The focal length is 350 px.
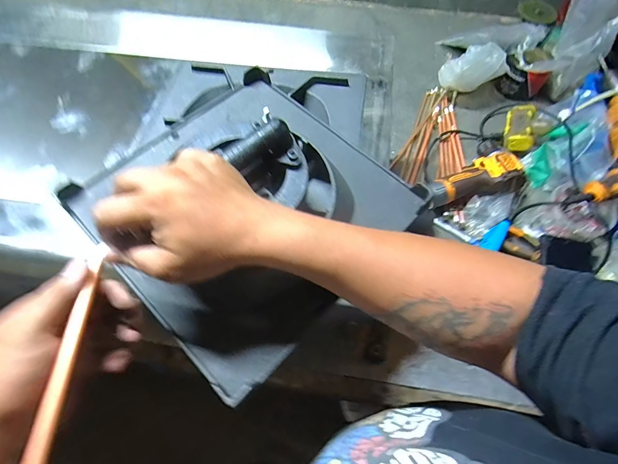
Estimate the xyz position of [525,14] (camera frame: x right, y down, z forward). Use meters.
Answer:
(0.608, -0.611, 0.977)

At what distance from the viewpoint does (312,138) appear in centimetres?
44.4

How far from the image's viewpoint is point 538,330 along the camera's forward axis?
0.779ft

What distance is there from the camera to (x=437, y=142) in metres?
0.852

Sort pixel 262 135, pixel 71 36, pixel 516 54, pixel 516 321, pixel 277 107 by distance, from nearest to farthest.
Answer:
pixel 516 321 → pixel 262 135 → pixel 277 107 → pixel 71 36 → pixel 516 54

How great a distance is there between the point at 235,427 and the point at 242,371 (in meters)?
1.064

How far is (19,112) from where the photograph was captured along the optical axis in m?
0.503

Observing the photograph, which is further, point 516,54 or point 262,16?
point 262,16

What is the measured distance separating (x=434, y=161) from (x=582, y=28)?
429mm

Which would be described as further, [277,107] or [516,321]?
[277,107]

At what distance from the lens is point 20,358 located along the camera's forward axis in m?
0.218

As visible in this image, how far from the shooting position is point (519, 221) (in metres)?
0.745

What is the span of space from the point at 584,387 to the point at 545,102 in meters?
0.974

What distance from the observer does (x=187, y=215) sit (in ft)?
0.796

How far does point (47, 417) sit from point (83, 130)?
404 millimetres

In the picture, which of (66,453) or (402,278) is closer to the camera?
(402,278)

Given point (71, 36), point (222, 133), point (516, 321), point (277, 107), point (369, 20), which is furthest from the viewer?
point (369, 20)

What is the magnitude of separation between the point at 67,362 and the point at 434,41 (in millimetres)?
1145

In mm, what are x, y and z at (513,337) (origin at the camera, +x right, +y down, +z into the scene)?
(149, 77, 253)

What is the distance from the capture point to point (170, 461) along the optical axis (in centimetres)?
116.3

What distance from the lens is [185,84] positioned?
53.0 centimetres

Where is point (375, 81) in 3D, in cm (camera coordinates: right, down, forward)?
(10.1, -23.1, 53.3)

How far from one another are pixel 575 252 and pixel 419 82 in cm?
61.7
